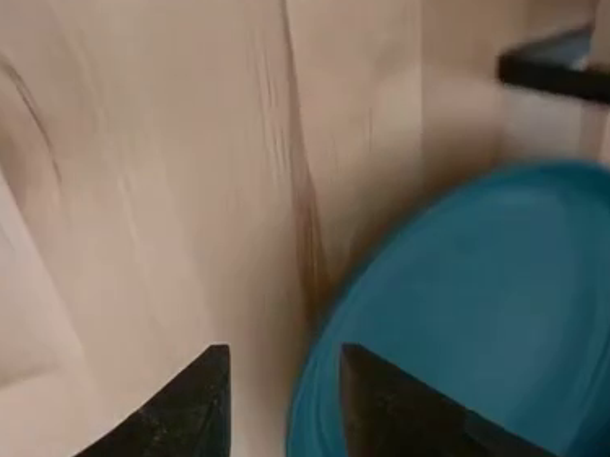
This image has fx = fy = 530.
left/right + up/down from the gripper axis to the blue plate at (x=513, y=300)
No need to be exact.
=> right: 11 centimetres and down: 4 centimetres
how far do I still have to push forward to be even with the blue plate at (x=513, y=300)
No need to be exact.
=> about 12 centimetres
